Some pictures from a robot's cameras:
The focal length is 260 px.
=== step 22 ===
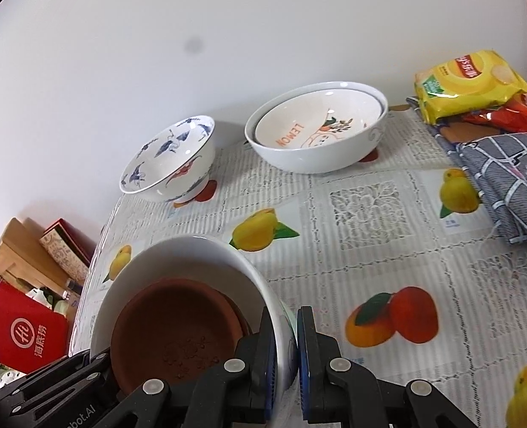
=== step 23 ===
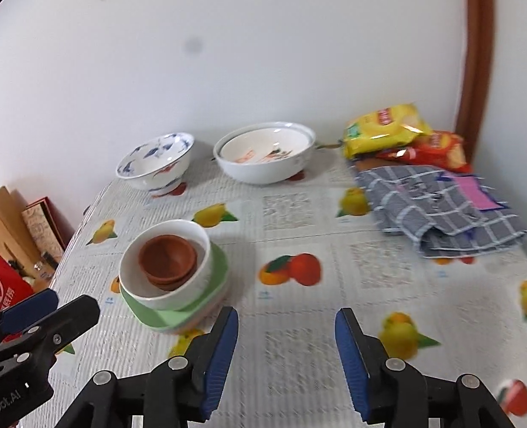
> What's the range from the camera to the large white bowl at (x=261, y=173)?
450 mm
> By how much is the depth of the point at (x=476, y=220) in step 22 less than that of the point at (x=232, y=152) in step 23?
334 mm
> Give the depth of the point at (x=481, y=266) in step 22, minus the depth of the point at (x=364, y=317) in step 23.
-91 mm
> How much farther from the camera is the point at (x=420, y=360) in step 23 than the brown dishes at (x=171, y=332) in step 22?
95 mm
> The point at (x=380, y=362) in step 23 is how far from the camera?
70 mm
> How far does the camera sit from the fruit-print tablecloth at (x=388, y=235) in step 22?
246 mm
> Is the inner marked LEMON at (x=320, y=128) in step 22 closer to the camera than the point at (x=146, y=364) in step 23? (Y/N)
N
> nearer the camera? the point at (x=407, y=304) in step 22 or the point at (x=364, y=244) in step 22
the point at (x=407, y=304) in step 22
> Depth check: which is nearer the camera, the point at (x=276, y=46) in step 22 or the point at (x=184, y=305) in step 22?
the point at (x=184, y=305) in step 22
